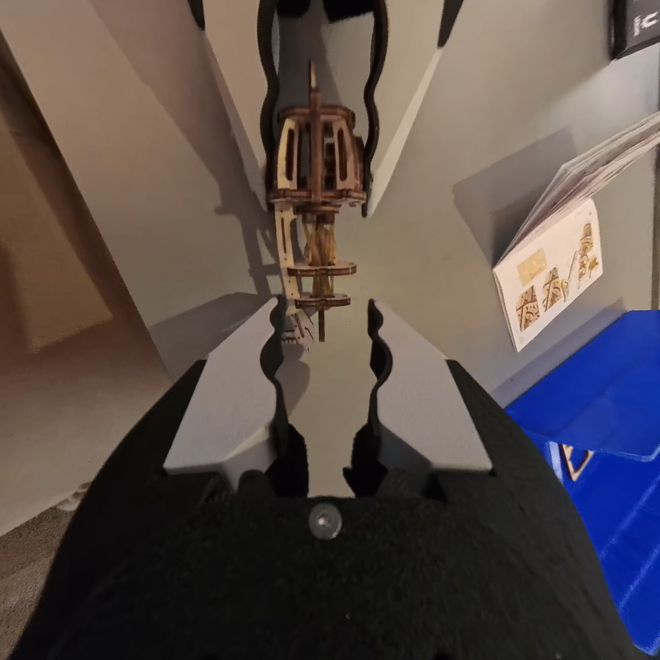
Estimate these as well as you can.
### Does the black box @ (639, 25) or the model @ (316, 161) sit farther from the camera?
black box

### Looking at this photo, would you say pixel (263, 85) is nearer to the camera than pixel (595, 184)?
yes

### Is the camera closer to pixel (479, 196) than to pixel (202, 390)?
no

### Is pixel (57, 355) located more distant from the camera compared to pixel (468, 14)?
no

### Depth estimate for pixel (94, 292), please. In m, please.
0.175

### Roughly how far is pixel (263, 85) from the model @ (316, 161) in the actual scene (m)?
0.032

